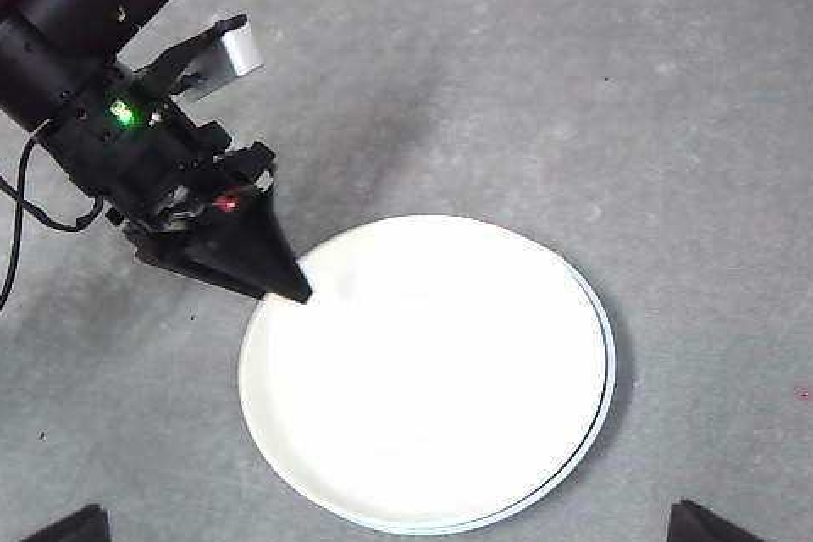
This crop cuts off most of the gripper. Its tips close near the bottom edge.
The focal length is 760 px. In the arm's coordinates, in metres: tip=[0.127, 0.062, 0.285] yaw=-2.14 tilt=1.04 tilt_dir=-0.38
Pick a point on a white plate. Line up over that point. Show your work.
White plate: pixel (425, 375)
Going straight down, the gripper lands: below the image
Error right in the image ≈ -0.056 m
Error up in the image ≈ 0.205 m
Image right, in the arm's axes = (cos(yaw), sin(yaw)) = (cos(-2.14), sin(-2.14)) = (-0.539, -0.842)
Image up, in the arm's axes = (-sin(yaw), cos(yaw)) = (0.842, -0.539)
Move = error right × image right + error up × image up = -0.056 × (-0.539, -0.842) + 0.205 × (0.842, -0.539) = (0.203, -0.063) m
Target = tip + move = (0.127, 0.062) + (0.203, -0.063) = (0.330, -0.001) m
Distance to move = √(0.203² + (-0.063)²) = 0.213 m
Lined up before moving (within 0.02 m)? 0.213 ≥ 0.02, so no
